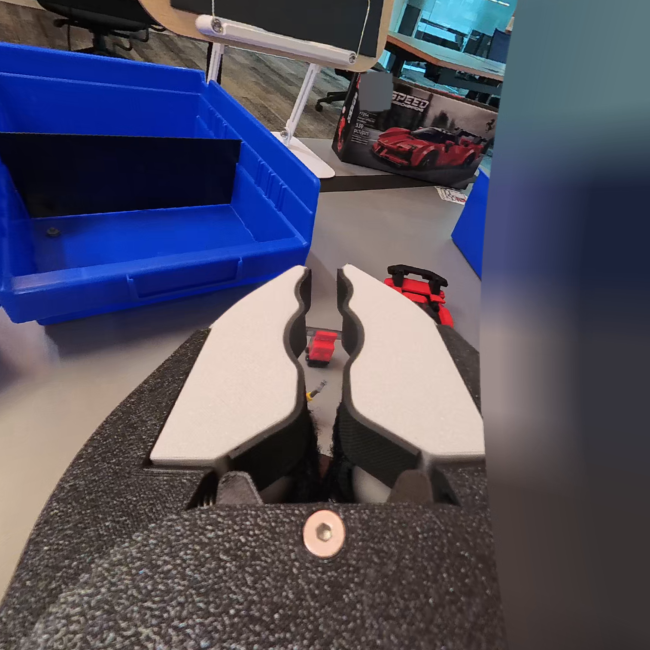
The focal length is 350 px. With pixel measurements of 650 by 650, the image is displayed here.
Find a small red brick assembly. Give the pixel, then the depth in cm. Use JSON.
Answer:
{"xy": [320, 346], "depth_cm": 26.6}

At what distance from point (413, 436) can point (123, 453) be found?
55mm

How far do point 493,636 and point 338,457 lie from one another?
20.4cm

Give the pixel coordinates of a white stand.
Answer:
(306, 149)

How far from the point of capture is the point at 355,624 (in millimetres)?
45

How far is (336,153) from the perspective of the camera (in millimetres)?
617

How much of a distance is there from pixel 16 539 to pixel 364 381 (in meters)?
0.20

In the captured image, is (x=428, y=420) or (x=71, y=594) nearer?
(x=71, y=594)

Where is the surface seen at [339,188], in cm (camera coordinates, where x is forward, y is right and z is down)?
(52.3, 2.4, -21.4)

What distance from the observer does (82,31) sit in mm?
2596

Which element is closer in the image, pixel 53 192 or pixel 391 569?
pixel 391 569

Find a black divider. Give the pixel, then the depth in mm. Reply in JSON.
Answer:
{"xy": [117, 171], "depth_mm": 303}

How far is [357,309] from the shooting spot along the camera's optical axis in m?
0.10

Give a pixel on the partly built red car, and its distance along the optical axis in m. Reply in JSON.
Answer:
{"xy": [419, 289], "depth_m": 0.340}

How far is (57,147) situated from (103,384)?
19.7 cm

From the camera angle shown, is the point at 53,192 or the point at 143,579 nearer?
the point at 143,579

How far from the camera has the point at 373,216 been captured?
49.1cm

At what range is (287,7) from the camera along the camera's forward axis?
372mm

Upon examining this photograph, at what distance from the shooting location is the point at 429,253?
460 mm

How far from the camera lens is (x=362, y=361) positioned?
0.279ft

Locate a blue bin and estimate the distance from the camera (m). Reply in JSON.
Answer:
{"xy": [127, 278], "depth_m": 0.221}

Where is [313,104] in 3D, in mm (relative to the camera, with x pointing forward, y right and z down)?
(3186, -101, -2161)
